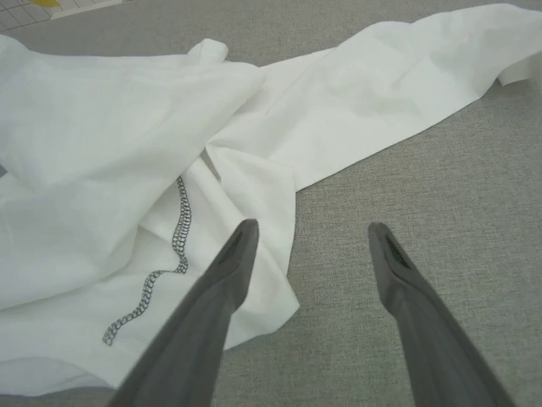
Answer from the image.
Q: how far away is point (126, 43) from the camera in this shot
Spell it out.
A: twenty-seven centimetres
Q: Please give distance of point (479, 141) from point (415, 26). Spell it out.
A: ten centimetres
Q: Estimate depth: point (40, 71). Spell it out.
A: nineteen centimetres
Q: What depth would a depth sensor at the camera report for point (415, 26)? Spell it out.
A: twenty centimetres
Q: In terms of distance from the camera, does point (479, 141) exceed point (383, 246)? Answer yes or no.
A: yes
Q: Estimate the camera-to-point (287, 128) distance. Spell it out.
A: nineteen centimetres
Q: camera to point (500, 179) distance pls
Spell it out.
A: sixteen centimetres
